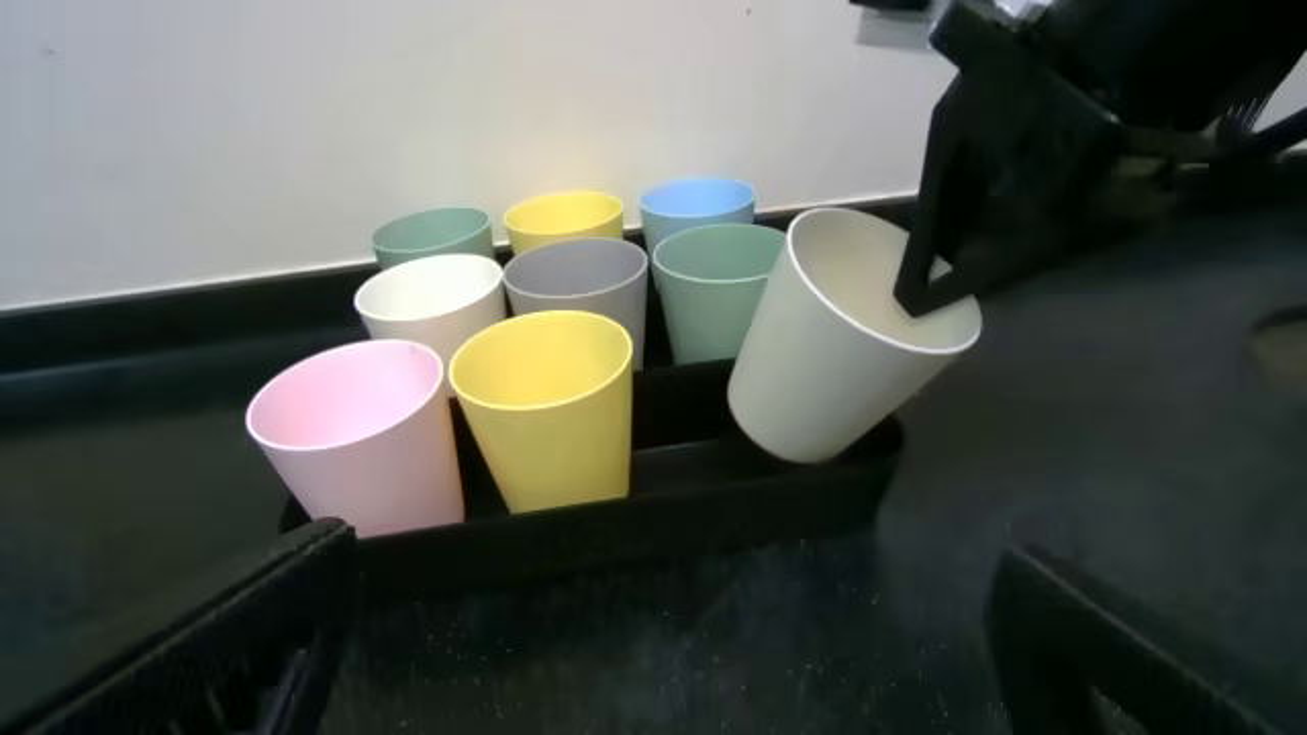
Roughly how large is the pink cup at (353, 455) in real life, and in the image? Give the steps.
Actual size: about 8.4 cm
Opposite edges: (338, 347), (365, 535)
Size in the image = sqrt((365 - 338)^2 + (535 - 347)^2) = 190 px
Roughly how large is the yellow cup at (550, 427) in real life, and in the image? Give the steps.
Actual size: about 8.5 cm
Opposite edges: (534, 313), (562, 505)
Size in the image = sqrt((562 - 534)^2 + (505 - 313)^2) = 194 px
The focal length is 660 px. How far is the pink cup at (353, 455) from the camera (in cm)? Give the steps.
Distance from the camera = focal length * actual size / size in the image = 660 * 8.4 / 190 = 29.2 cm
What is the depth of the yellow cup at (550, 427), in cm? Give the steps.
Distance from the camera = focal length * actual size / size in the image = 660 * 8.5 / 194 = 28.9 cm
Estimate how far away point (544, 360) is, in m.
0.298
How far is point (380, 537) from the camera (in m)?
0.263
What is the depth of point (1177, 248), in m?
0.520
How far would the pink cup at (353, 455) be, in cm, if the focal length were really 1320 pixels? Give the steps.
Distance from the camera = focal length * actual size / size in the image = 1320 * 8.4 / 190 = 58.4 cm
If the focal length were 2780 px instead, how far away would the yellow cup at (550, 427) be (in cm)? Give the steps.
Distance from the camera = focal length * actual size / size in the image = 2780 * 8.5 / 194 = 121.8 cm
